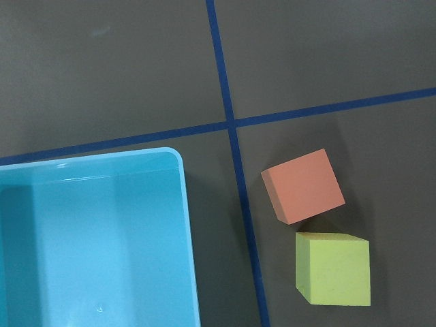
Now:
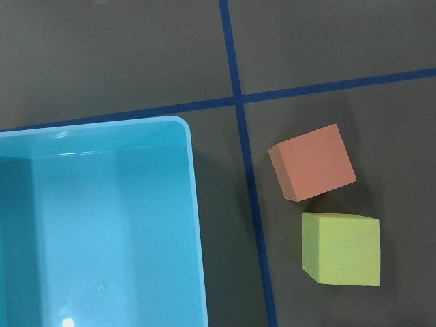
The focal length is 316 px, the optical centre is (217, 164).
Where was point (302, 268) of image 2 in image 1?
[296, 287]
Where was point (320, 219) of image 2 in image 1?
[311, 241]
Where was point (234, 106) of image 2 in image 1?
[226, 130]
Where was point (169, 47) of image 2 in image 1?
[163, 75]
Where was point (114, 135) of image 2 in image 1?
[110, 164]
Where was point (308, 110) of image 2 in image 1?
[298, 133]
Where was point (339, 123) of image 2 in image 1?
[328, 146]
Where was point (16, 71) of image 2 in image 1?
[17, 100]
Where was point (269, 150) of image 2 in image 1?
[261, 172]
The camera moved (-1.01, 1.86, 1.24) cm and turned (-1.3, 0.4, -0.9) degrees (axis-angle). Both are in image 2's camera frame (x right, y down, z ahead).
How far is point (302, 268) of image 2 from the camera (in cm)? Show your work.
Match in image 1: (296, 287)
Lens distortion: small
Without the rotation = (296, 287) rotated by (1.3, -0.4, 0.9) degrees = (291, 280)
Parallax in y = 280 − 268 = 12 px
Pixels from centre = 280 − 164 = 116 px
Depth = (focal length × move down − pixels from centre × move ahead) ÷ parallax = (316 × 1.86 − 116 × 1.24) ÷ 12 = (587.76 − 143.84) ÷ 12 = 443.92 ÷ 12 = 37.0 cm
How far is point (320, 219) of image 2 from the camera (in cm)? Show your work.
Match in image 1: (311, 241)
Lens distortion: small
Without the rotation = (311, 241) rotated by (1.3, -0.4, 0.9) degrees = (307, 235)
Parallax in y = 235 − 219 = 16 px
Pixels from centre = 235 − 164 = 71 px
Depth = (focal length × move down − pixels from centre × move ahead) ÷ parallax = (316 × 1.86 − 71 × 1.24) ÷ 16 = (587.76 − 88.04) ÷ 16 = 499.72 ÷ 16 = 31.2 cm
